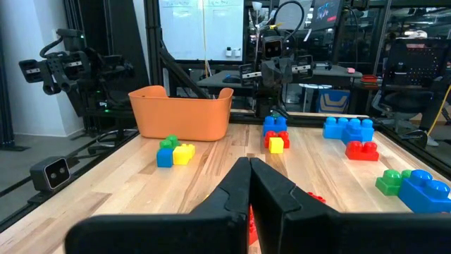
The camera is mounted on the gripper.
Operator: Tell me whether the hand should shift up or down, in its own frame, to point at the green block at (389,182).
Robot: down
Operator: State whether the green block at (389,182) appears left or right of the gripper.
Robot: right
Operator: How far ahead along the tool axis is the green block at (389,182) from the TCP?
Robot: about 24.7 centimetres
